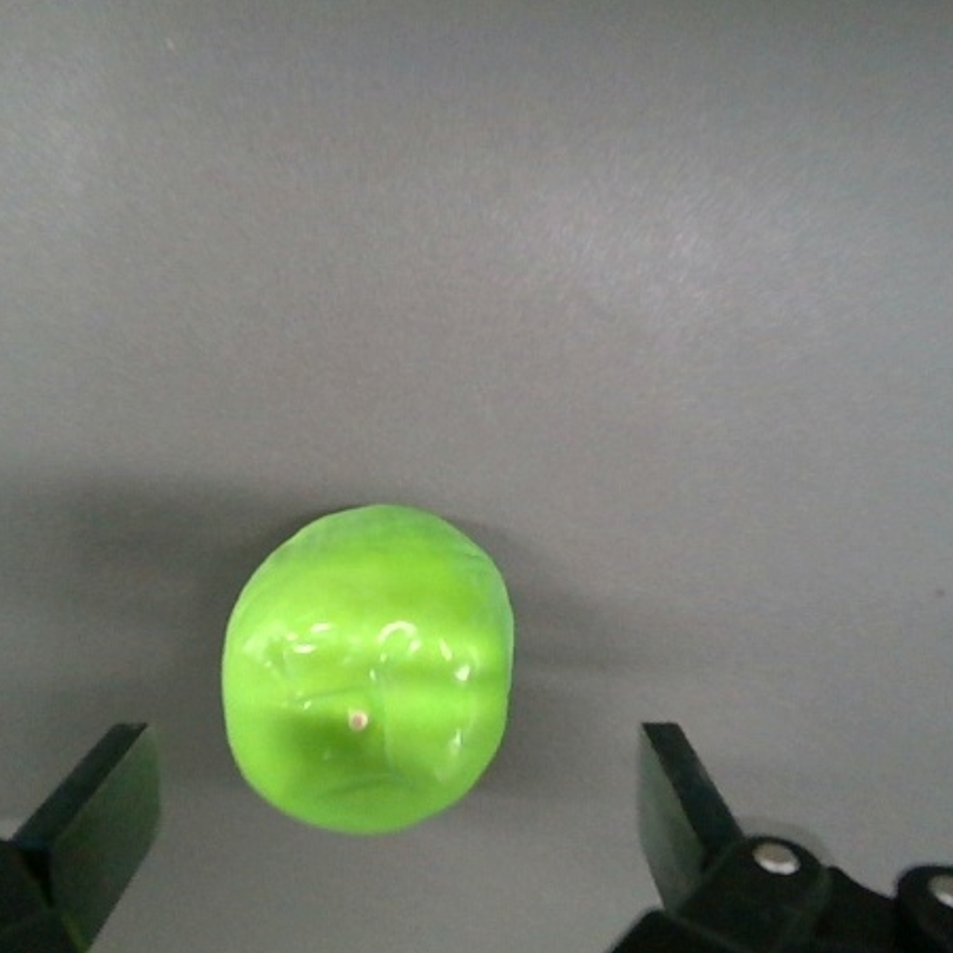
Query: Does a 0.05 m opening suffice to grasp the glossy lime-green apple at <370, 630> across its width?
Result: no
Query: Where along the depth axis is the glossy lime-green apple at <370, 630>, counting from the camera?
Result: approximately 0.177 m
